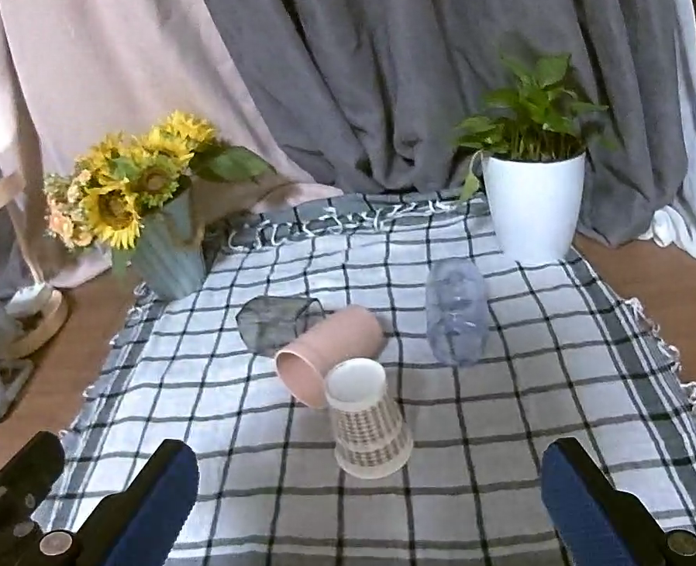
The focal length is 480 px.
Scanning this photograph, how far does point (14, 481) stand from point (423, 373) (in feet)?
1.410

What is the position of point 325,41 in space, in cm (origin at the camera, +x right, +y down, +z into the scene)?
(-3.6, -36.1, 64.7)

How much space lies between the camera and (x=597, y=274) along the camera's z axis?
0.563m

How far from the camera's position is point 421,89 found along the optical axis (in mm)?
646

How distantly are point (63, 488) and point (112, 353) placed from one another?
9.43 inches

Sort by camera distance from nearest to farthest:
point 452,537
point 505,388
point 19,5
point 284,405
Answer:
point 452,537 → point 505,388 → point 284,405 → point 19,5

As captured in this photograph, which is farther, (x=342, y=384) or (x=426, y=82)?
(x=426, y=82)

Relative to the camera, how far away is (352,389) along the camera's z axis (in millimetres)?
379

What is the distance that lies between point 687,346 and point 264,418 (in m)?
0.487

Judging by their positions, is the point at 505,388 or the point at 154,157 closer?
the point at 505,388

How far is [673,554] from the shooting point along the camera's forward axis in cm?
6.0

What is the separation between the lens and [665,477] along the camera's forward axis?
0.323 m

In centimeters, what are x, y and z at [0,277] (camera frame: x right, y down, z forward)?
(-81.9, -2.5, 90.5)

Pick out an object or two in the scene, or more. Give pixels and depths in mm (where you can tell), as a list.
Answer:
- dark clear cup (277, 320)
- patterned white paper cup (367, 421): 371 mm
- sunflower vase (168, 246): 684 mm
- clear plastic cup (456, 320)
- pink cup (329, 353)
- checked cloth (439, 518): 356 mm

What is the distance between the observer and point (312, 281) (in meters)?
0.695

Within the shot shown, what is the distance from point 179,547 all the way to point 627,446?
42.3 cm

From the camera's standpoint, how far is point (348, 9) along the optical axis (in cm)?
63.0

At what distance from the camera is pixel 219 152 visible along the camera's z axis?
0.720 meters
